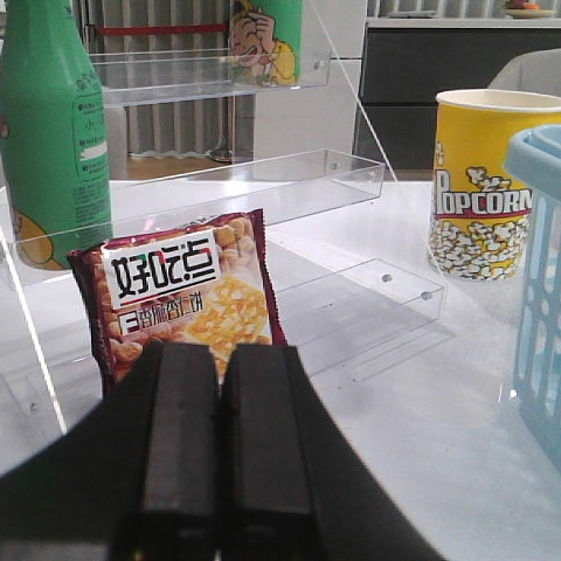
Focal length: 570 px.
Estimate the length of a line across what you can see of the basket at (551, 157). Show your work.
Real span ≈ 20.7 cm
Edges: (550, 125), (550, 456)
Apparent span = 456 − 125 = 331 px
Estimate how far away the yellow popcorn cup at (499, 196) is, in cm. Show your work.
Real span ≈ 19.4 cm
Edges: (495, 278), (505, 91)
Apparent span = √((505 − 495)² + (278 − 91)²) = 187 px
Depth = focal length × real span / apparent span = 570 × 19.4 / 187 = 59.1 cm
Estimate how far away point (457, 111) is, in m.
0.541
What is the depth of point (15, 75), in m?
0.334
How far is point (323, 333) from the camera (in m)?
0.500
